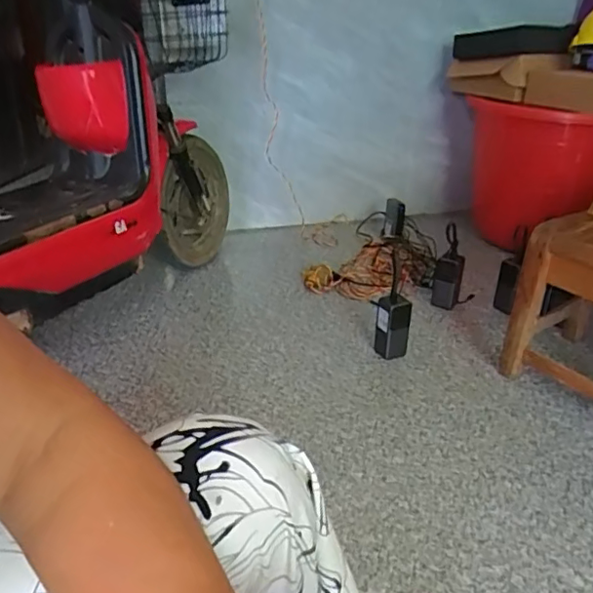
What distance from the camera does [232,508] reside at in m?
0.31

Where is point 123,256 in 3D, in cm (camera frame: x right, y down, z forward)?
(-35.7, -8.2, 117.1)

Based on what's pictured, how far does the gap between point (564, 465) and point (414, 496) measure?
0.871 feet

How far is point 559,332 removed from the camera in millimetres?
1302

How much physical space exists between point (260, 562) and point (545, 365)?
0.94m

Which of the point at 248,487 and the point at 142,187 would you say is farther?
the point at 142,187

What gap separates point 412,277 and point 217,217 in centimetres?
56.4

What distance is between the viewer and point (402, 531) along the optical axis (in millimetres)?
807

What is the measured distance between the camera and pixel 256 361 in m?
1.19

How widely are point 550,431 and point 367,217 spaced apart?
1.02 meters

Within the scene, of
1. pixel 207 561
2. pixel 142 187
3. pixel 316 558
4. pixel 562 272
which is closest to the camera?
pixel 207 561

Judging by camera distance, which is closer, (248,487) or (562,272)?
(248,487)

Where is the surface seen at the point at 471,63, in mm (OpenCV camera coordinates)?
(491, -653, 1592)

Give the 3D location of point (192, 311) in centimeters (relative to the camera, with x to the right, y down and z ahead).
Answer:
(-24.9, 3.6, 136.1)

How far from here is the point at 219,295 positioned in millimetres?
1427

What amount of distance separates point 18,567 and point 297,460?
169mm

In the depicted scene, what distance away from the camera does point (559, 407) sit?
3.489 feet

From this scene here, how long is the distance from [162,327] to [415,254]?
72.5cm

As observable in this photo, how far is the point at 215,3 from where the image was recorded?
127.4cm

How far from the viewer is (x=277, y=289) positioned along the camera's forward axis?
58.45 inches

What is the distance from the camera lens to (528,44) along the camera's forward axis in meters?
1.59

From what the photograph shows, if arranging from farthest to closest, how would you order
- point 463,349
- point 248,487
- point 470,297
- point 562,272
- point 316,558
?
point 470,297, point 463,349, point 562,272, point 316,558, point 248,487

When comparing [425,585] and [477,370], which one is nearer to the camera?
[425,585]
